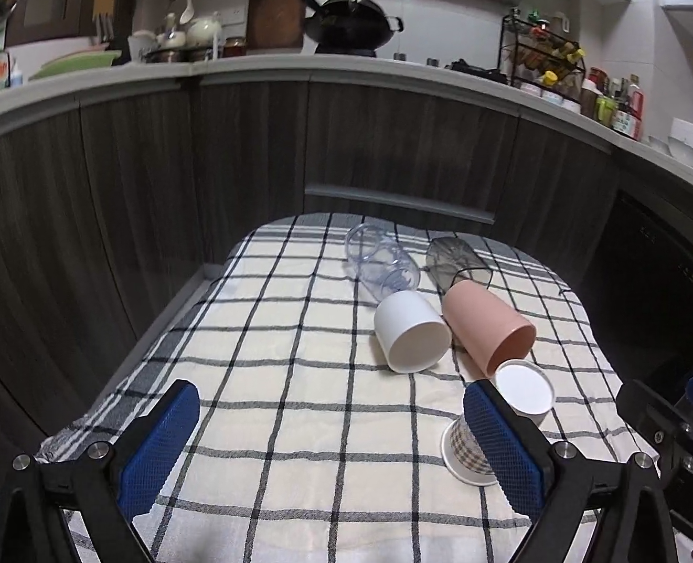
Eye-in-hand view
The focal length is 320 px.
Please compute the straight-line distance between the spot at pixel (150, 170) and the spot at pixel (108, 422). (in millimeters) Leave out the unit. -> 749
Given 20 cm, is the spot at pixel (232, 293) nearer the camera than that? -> no
